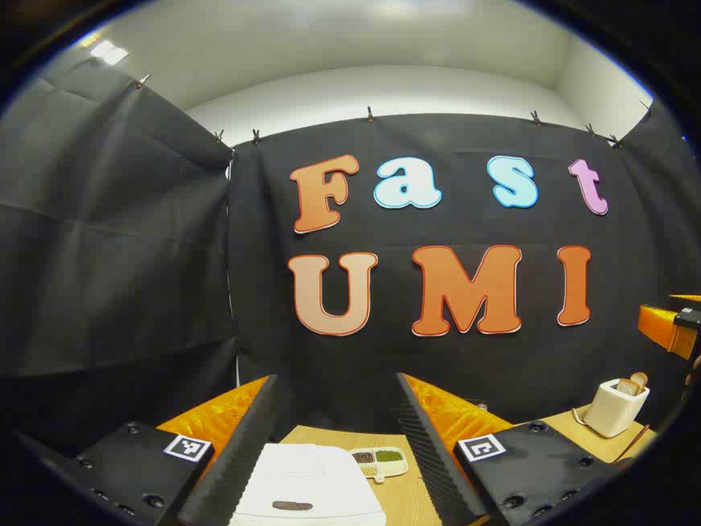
Q1. From where the camera stands, is the small divided tray at (379,461) or the spot at pixel (492,220) closer? Use a full sentence.
A1. Measured from the camera, the closer of the small divided tray at (379,461) and the spot at pixel (492,220) is the small divided tray at (379,461).

Q2. What's the depth to the spot at pixel (241,139)? Report lengths in m. Use a full sentence.
A2. From the viewpoint of this photo, the spot at pixel (241,139) is 1.20 meters away.

Q3. is the spot at pixel (377,453) closer than 0.9 meters to the camera
Write 1 for yes and 0 for no.
A3. 1

Q4. From where this photo was taken, how far away is the spot at pixel (395,285)? Report lengths in m. Use a full sentence.
A4. From where the picture was taken, the spot at pixel (395,285) is about 0.81 meters away.

Q5. Based on this photo, what's the distance between the spot at pixel (492,220) and the small divided tray at (379,461)? Report lengths in m. Use a full sentence.
A5. From the spot at pixel (492,220) to the small divided tray at (379,461) it is 0.89 meters.

Q6. Give me the depth of the spot at pixel (353,395). Report lengths in m. Use a full sentence.
A6. Measured from the camera, the spot at pixel (353,395) is 0.80 meters away.

